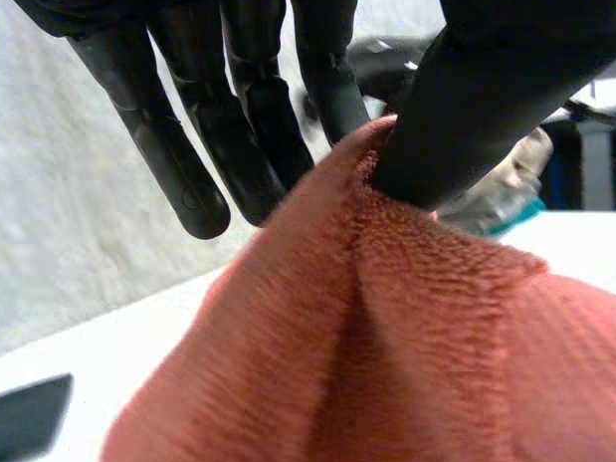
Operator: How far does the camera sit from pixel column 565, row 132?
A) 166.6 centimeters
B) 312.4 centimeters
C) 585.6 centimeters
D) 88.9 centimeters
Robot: A
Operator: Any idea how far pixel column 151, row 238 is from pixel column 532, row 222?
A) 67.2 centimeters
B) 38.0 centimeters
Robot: A
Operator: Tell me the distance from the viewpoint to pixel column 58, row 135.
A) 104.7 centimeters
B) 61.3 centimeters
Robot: B
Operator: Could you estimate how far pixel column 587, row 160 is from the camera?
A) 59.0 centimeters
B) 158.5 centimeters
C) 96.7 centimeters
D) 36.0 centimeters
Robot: B
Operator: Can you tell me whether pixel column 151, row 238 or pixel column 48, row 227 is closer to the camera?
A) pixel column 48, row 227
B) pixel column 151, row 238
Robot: A
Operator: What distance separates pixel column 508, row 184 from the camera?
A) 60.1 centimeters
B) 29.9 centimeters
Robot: A
